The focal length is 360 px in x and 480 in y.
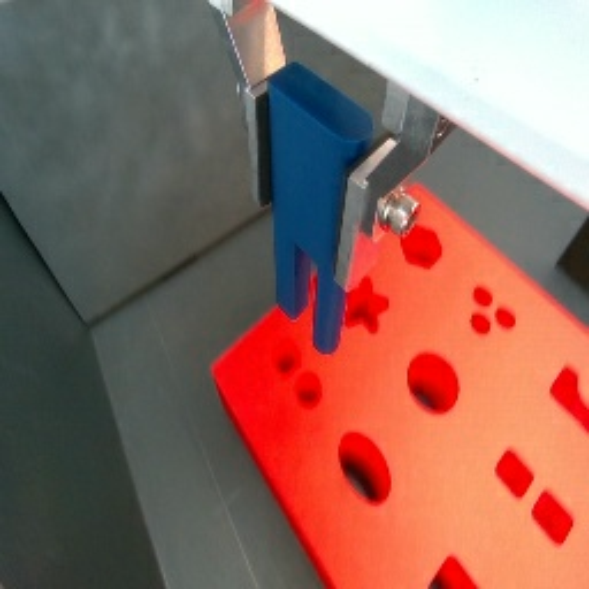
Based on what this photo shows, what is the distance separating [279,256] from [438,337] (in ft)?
0.50

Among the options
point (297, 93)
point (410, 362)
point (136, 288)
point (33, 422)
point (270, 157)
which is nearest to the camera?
point (297, 93)

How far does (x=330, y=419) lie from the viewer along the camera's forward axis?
0.796 feet

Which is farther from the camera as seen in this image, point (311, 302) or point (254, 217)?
point (254, 217)

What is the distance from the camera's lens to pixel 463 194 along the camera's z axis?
0.40 m

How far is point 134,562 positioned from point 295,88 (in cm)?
23.8

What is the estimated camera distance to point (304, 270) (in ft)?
0.58

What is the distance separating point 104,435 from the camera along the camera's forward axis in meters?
0.28

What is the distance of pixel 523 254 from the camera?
0.36 meters

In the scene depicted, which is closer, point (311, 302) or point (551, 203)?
point (311, 302)

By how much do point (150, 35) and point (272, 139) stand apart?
268 mm

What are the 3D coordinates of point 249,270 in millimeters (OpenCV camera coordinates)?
(-38, -20, 366)

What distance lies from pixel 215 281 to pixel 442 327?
212mm

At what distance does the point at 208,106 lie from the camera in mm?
358

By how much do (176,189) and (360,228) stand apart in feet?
0.91

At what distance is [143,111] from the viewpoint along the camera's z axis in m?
0.34

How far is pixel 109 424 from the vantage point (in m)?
0.29

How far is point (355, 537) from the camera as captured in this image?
21.1 cm

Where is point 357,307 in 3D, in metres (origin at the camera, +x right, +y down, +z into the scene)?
(0.060, 0.007, 0.308)

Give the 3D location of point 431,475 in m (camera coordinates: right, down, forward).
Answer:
(0.090, 0.084, 0.224)

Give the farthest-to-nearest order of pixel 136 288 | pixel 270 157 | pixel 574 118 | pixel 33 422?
pixel 136 288, pixel 33 422, pixel 270 157, pixel 574 118

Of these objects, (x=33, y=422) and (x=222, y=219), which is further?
(x=222, y=219)

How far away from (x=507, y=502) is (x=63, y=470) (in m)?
0.27
